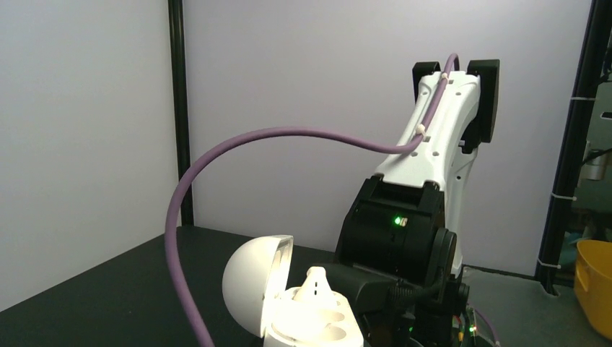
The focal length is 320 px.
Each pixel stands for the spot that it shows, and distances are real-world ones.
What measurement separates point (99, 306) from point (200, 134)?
0.546 metres

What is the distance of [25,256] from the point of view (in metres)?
0.628

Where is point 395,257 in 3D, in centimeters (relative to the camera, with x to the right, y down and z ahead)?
(6.3, 5.9, 22.6)

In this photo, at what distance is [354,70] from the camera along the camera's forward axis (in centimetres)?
79.0

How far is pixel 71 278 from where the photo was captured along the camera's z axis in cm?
68.9

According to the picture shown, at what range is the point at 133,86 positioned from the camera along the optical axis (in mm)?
816

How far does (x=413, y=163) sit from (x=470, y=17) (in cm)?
59.7

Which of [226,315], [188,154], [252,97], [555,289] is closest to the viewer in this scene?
[226,315]

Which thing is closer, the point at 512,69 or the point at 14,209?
the point at 14,209

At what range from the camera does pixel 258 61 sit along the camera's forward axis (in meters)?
0.870

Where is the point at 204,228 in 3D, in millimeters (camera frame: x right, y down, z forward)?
(-349, 174, 1052)

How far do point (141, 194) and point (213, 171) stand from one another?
0.215 m

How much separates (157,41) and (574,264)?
1.177 m

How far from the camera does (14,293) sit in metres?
0.619

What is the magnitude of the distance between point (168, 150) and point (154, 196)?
0.476ft

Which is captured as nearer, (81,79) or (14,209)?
(14,209)

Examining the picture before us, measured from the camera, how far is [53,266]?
0.679 metres

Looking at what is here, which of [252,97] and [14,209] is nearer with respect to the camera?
[14,209]

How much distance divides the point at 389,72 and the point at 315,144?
263mm

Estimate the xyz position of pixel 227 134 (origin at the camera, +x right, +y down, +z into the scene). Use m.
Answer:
(-0.245, -0.127, 0.950)

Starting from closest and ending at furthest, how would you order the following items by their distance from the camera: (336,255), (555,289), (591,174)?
(336,255), (591,174), (555,289)

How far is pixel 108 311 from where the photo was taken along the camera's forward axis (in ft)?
1.920

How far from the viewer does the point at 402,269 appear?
225 millimetres
